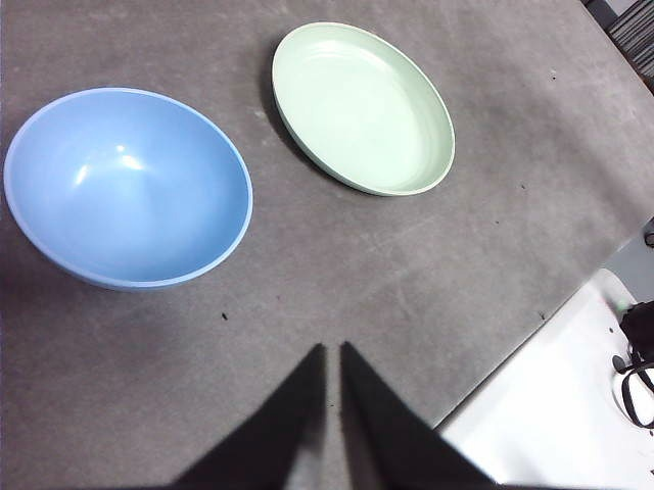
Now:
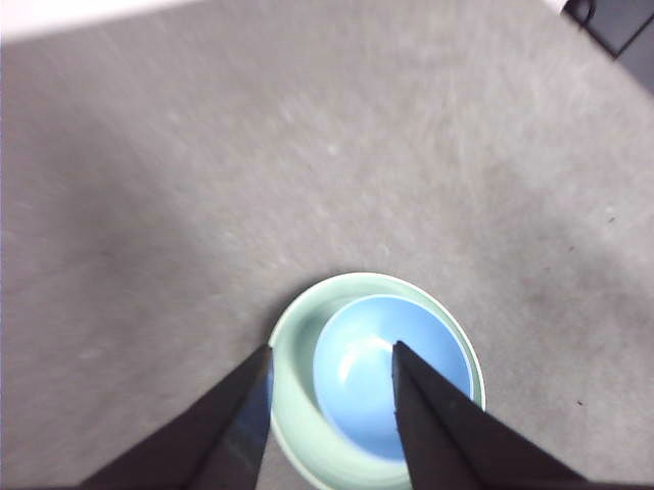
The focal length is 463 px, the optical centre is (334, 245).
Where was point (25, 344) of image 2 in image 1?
out of view
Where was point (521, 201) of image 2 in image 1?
[487, 41]
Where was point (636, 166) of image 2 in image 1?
[574, 51]
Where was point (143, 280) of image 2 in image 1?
out of view
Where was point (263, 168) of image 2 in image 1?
out of view
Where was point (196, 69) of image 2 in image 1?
out of view
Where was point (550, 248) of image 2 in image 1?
[507, 80]
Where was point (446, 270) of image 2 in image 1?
[424, 66]
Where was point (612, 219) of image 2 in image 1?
[554, 78]
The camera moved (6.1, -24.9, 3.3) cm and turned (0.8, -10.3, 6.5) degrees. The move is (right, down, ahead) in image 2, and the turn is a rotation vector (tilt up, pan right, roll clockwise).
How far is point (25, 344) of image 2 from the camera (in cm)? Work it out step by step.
Same point in image 1: out of view, so can't triangulate
Estimated depth ~ 36.9 cm
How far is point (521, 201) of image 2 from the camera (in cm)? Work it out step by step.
Same point in image 1: (487, 41)
Lens distortion: small
Without the rotation = (487, 41) rotated by (-0.8, 10.3, -6.5) degrees = (558, 12)
Parallax in y = 12 - 201 = -189 px
Pixels from centre = 12 - 245 = -233 px
Depth = (focal length * move down - pixels from centre * move ahead) / parallax = (463 * (-24.9) - (-233) * 3.3) / (-189) = (-11528.7 - (-768.9)) / (-189) = -10759.8 / (-189) = 56.9 cm
